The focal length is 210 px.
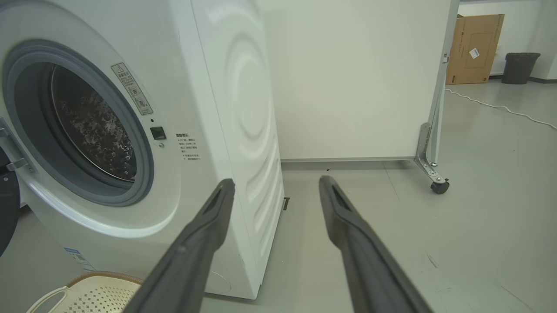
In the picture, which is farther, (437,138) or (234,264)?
(437,138)

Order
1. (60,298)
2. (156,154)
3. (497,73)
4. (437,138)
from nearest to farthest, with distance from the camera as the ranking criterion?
1. (156,154)
2. (60,298)
3. (437,138)
4. (497,73)

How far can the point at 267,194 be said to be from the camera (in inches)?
24.70

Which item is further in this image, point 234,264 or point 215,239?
point 234,264

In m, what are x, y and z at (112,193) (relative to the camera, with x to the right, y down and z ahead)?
(-0.367, 0.082, 0.466)

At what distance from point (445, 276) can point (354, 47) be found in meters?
0.756

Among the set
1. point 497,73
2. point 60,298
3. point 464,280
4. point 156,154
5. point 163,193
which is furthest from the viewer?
point 497,73

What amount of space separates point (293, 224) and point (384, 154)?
53.0 centimetres

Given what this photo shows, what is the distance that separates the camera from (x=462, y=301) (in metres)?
0.475

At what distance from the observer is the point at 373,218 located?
736mm

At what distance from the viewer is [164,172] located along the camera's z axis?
385 mm

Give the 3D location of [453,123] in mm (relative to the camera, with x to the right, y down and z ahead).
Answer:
(1129, -210, 1349)

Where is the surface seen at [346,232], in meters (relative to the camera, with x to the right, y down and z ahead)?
(0.026, 0.029, 0.081)

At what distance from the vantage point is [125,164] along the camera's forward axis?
1.921 feet

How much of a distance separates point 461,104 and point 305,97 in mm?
1566

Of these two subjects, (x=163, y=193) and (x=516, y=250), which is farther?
(x=516, y=250)

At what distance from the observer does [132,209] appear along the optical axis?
0.463 m

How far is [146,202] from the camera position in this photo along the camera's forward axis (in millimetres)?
441

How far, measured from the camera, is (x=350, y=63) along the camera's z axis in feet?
2.609

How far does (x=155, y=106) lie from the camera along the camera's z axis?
1.052ft

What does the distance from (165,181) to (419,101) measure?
91.7 centimetres

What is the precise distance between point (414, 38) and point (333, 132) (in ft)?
1.439

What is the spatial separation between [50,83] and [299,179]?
84.7cm
